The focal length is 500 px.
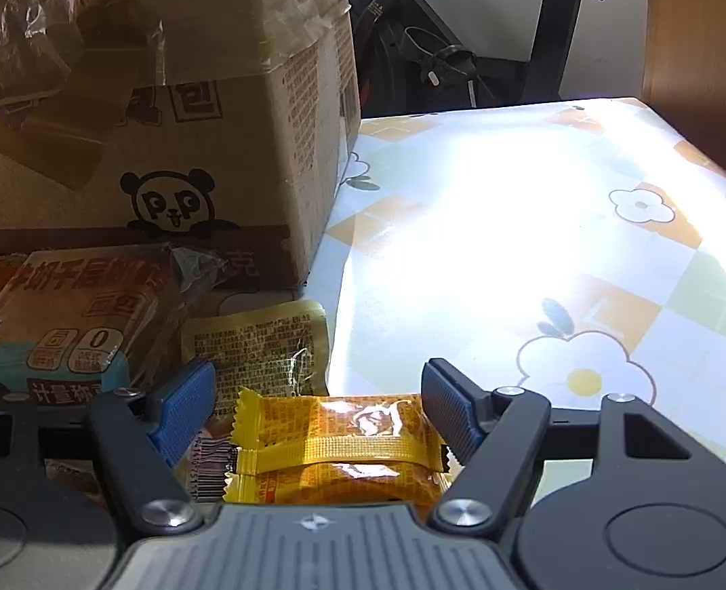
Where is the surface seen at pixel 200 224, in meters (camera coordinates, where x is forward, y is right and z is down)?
(0.208, -0.070, -0.030)

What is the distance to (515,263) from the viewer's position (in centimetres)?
23.0

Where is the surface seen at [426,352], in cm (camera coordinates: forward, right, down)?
(19.3, 2.4, 2.2)

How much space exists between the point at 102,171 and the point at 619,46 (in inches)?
40.51

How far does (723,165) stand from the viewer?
0.331 meters

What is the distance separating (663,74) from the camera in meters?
0.371

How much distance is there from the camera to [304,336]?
193 mm

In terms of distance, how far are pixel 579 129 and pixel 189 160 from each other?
0.969 feet

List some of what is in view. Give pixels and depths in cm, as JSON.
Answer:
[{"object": "gold packet", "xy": [258, 346], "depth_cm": 19.1}, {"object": "yellow snack packet", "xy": [339, 447], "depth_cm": 14.5}, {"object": "blue-and-white bread packet", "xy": [69, 331], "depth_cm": 15.4}, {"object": "exercise bike", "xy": [556, 11], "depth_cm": 70.0}]

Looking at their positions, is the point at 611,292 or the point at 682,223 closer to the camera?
the point at 611,292

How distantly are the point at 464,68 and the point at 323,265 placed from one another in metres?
0.667

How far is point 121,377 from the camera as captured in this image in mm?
147

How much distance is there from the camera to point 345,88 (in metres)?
0.299

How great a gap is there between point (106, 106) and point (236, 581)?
149 millimetres

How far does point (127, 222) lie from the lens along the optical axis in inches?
8.37

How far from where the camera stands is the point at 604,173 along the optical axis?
11.36 inches

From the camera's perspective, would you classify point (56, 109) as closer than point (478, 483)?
No

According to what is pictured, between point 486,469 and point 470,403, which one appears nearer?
point 486,469
